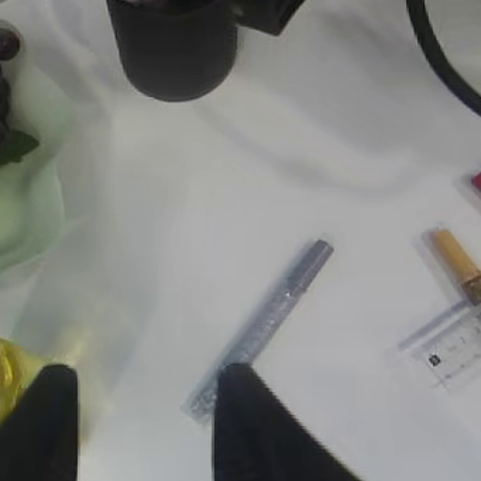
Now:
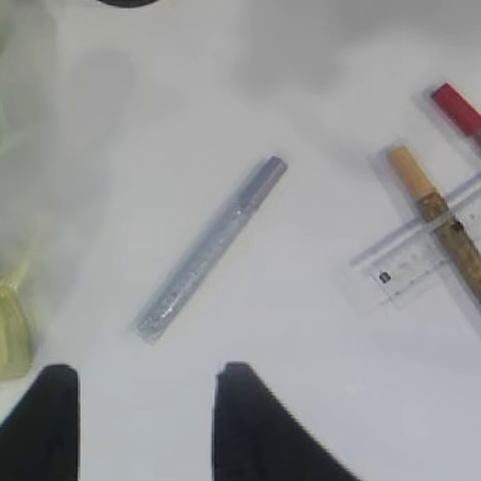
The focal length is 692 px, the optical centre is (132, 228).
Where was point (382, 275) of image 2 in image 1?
[432, 358]
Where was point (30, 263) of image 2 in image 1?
[85, 343]
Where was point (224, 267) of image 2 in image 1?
[274, 348]
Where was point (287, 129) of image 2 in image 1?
[331, 214]
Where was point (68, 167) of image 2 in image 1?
[121, 250]
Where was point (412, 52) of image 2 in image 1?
[451, 141]
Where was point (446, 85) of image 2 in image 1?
out of view
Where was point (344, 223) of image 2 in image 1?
[392, 306]
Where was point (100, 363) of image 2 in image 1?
[153, 443]
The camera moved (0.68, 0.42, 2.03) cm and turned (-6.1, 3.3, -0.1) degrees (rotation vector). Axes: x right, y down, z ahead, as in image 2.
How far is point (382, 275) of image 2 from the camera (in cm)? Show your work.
Same point in image 1: (432, 358)
Lens distortion: small
With the camera's turn undone = (432, 358) rotated by (6.1, -3.3, 0.1) degrees = (382, 281)
Disparity in y = 281 − 275 = 6 px, too small to triangulate
Depth by eye ≈ 39.4 cm
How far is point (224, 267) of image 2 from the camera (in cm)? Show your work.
Same point in image 1: (274, 348)
Lens distortion: small
With the camera's turn undone = (274, 348) rotated by (6.1, -3.3, 0.1) degrees = (231, 273)
Disparity in x = 231 − 224 = 7 px, too small to triangulate
Depth by eye ≈ 40.0 cm
